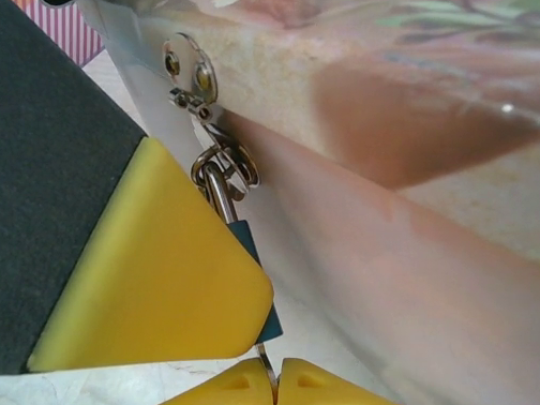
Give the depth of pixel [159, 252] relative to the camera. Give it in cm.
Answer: The camera is 6.0 centimetres from pixel [159, 252].
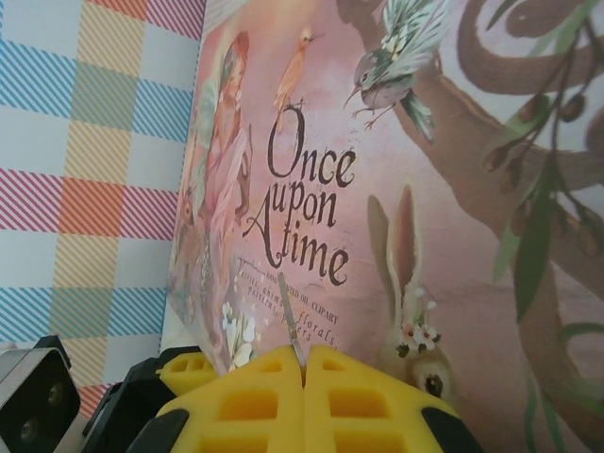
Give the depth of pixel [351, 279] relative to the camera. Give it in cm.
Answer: The camera is 10.5 centimetres from pixel [351, 279].
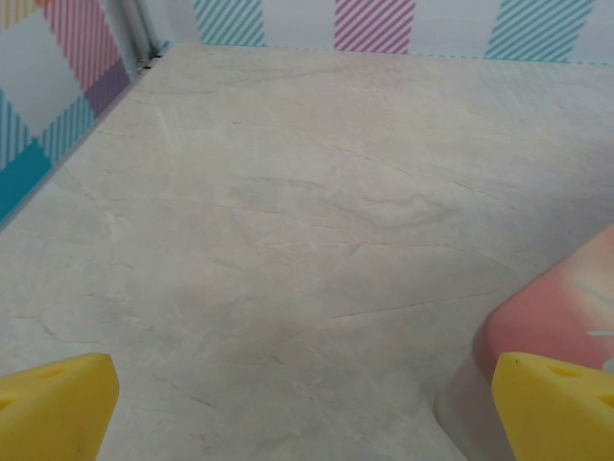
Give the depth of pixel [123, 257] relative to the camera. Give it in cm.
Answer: The camera is 25.4 centimetres from pixel [123, 257].
